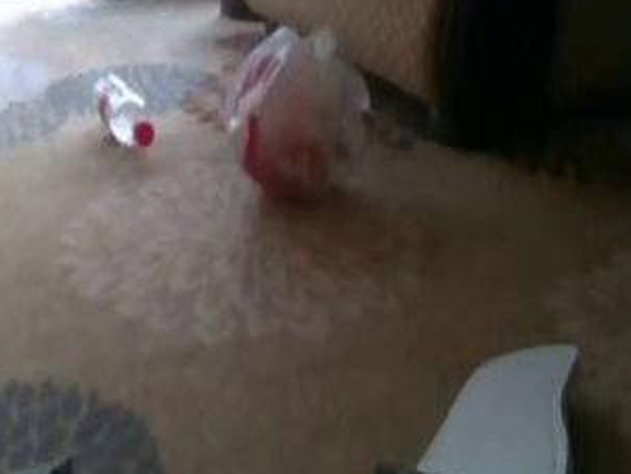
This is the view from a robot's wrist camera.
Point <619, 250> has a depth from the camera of 33.1 in.
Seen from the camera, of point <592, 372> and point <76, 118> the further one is point <76, 118>.
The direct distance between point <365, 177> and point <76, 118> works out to 21.3 in.
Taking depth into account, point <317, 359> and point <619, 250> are 16.0 in apart.
